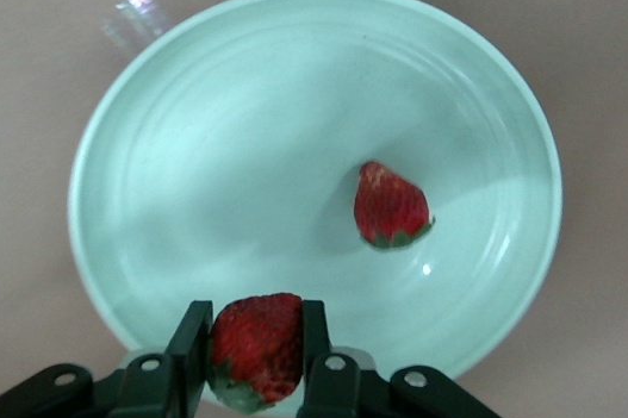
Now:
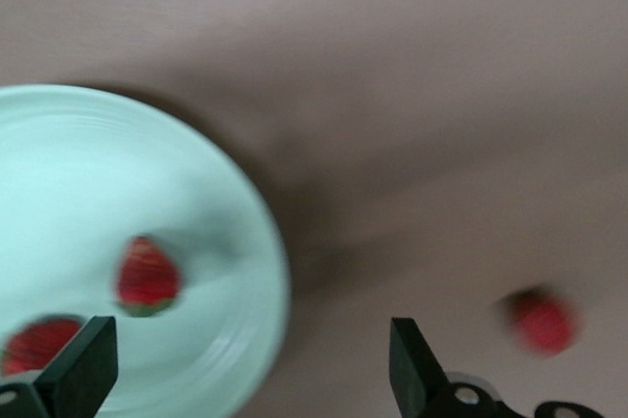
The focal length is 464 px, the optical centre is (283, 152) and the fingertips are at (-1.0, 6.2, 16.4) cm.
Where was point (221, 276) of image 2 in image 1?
[470, 189]
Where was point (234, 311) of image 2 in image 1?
[490, 225]
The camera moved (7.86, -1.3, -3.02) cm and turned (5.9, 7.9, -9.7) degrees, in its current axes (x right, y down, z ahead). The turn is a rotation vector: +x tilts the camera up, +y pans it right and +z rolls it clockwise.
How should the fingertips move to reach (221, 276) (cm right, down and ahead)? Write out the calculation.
In image 1: (470, 189)
Lens distortion: small
Corrected for the turn = (470, 189) rotated by (-5.9, -7.9, 9.7) degrees = (389, 260)
Shift in x = 389 - 221 = 168 px
Pixels from centre = 389 - 283 = 106 px
Depth = (focal length * move right - pixels from centre * move ahead) / shift = (464 * 7.86 - 106 * (-3.02)) / 168 = (3647.04 - (-320.12)) / 168 = 3967.16 / 168 = 23.6 cm
Right of the camera = (x - centre x) * depth / focal length = (221 - 283) * 23.6 / 464 = -3.2 cm
Down from the camera = (y - centre y) * depth / focal length = (276 - 152) * 23.6 / 464 = 6.3 cm
From the fingertips = (right, down, depth) - fingertips = (-3.2, 6.3, 23.6) - (-1.0, 6.2, 16.4) = (-2.2, 0.1, 7.2) cm
Between the fingers? no
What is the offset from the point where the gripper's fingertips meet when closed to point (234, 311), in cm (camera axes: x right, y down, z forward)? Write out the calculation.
In image 1: (490, 225)
Lens distortion: small
Corrected for the turn = (490, 225) rotated by (-5.9, -7.9, 9.7) degrees = (403, 298)
Shift in x = 403 - 234 = 169 px
Pixels from centre = 403 - 283 = 120 px
Depth = (focal length * move right - pixels from centre * move ahead) / shift = (464 * 7.86 - 120 * (-3.02)) / 169 = (3647.04 - (-362.4)) / 169 = 4009.44 / 169 = 23.7 cm
Right of the camera = (x - centre x) * depth / focal length = (234 - 283) * 23.7 / 464 = -2.5 cm
Down from the camera = (y - centre y) * depth / focal length = (311 - 152) * 23.7 / 464 = 8.1 cm
From the fingertips = (right, down, depth) - fingertips = (-2.5, 8.1, 23.7) - (-1.0, 6.2, 16.4) = (-1.5, 1.9, 7.3) cm
Between the fingers? no
